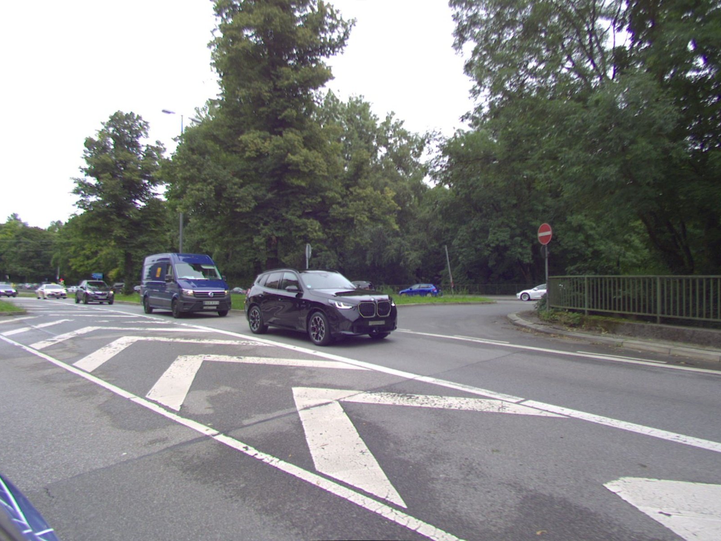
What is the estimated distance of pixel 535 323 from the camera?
1254cm

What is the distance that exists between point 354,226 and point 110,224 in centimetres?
2777

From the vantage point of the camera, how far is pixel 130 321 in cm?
1701

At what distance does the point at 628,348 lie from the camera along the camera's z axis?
9.03m

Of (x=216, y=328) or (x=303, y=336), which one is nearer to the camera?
(x=303, y=336)

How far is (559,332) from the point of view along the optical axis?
11110 millimetres

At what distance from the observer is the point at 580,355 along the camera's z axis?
841cm

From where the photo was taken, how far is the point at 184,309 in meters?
16.9

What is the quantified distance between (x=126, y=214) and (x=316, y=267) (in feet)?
98.2

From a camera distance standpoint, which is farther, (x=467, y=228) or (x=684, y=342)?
(x=467, y=228)

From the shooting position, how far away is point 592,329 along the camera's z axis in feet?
34.9

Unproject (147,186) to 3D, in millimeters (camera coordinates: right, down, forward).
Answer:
(-19045, -7265, 40311)

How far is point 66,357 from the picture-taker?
28.6ft

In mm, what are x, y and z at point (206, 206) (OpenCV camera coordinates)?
(-7134, -2877, 20900)

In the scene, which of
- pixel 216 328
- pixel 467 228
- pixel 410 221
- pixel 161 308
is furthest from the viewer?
pixel 410 221

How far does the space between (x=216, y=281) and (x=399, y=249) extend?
33.5 metres

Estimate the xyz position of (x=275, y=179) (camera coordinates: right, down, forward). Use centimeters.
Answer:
(-427, -442, 2262)

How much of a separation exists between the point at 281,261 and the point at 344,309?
1415 cm

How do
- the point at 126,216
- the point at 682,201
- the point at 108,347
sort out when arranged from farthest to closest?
the point at 126,216
the point at 682,201
the point at 108,347

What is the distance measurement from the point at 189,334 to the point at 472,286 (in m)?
40.6

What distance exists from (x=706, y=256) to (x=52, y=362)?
1917cm

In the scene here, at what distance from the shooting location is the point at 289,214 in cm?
2260
